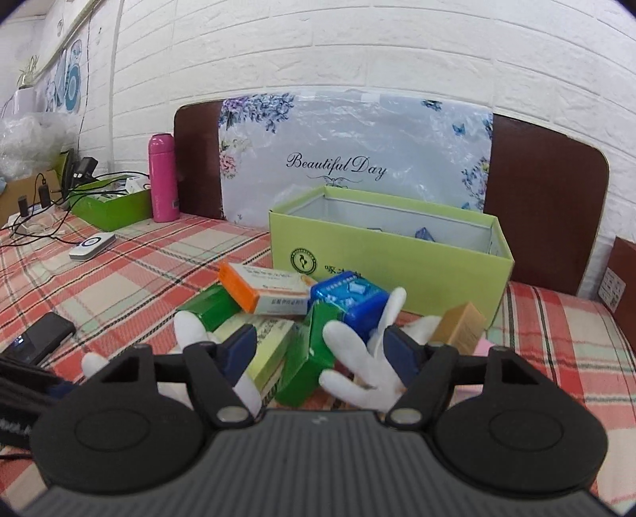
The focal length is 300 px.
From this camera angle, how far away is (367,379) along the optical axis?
192mm

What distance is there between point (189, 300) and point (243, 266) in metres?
0.078

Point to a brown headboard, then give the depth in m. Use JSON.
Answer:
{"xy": [545, 199], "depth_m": 0.333}

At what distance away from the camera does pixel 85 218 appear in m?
0.562

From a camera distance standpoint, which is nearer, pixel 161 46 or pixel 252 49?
pixel 252 49

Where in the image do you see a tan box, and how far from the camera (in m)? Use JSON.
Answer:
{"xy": [461, 326], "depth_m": 0.190}

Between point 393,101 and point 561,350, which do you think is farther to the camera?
point 393,101

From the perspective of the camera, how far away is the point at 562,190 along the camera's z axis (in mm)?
315

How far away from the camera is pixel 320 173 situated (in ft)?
1.555

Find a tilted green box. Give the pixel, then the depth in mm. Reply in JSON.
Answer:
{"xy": [306, 350], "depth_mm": 196}

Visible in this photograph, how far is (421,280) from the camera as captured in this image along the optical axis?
295 millimetres

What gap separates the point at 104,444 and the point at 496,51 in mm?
532

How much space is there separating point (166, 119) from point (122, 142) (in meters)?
0.252

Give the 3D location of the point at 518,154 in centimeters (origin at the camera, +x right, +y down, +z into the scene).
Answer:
(28.4, -14.9, 33.2)

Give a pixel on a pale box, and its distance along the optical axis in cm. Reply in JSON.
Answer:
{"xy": [270, 342], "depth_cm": 24.2}

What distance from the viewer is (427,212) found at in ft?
1.342

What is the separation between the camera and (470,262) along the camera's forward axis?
263mm

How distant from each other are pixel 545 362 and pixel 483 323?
0.445ft

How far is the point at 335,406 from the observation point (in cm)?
20.7

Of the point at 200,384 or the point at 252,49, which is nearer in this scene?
the point at 200,384

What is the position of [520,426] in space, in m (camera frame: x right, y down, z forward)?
(0.043, 0.035, 0.044)
